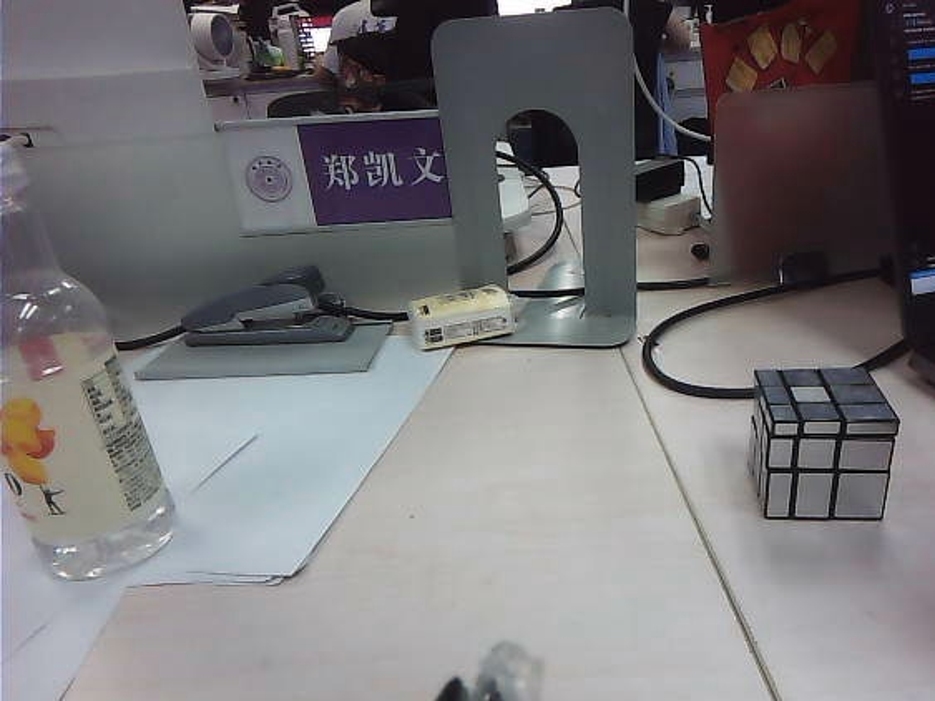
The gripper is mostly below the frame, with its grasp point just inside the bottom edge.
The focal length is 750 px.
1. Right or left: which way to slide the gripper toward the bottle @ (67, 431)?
Left.
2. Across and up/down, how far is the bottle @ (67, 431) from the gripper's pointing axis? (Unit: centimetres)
Left 20.8 centimetres and down 10.9 centimetres.
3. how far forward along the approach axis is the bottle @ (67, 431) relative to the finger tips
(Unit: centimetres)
About 21.5 centimetres.
